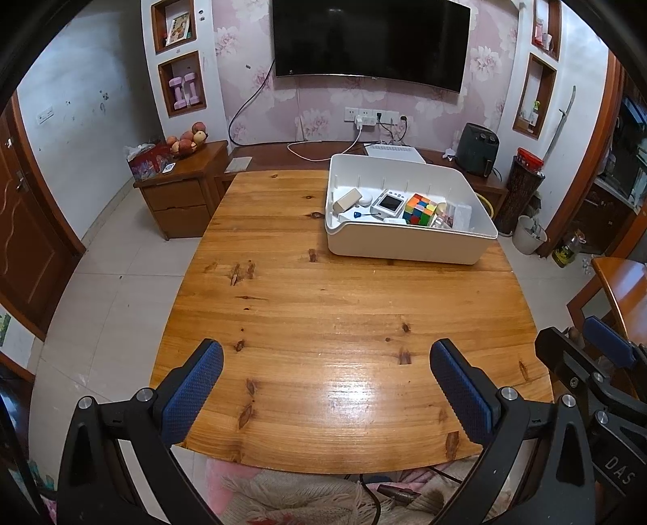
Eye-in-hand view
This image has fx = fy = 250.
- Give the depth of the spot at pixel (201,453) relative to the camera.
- 8.7 inches.
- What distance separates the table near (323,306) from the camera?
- 14.4 inches.
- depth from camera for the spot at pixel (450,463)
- 8.5 inches.
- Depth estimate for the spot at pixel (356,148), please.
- 52.6 inches.
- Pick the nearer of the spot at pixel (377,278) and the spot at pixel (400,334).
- The spot at pixel (400,334).
